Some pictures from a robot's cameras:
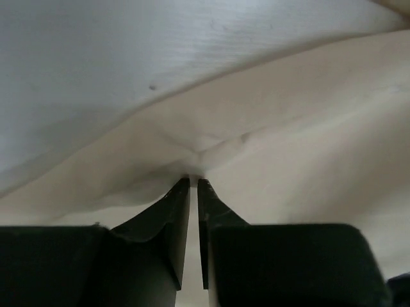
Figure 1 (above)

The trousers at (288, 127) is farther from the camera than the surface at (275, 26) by 2.5 cm.
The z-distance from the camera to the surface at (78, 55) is 10.3 cm.
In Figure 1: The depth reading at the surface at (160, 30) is 10.5 cm.
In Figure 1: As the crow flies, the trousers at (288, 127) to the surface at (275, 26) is 5.2 cm.
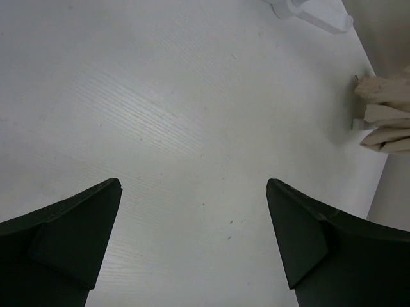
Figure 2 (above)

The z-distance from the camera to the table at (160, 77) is 29.4 cm.
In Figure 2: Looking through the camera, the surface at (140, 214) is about 30.5 cm away.
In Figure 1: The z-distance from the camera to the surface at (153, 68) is 11.3 cm.
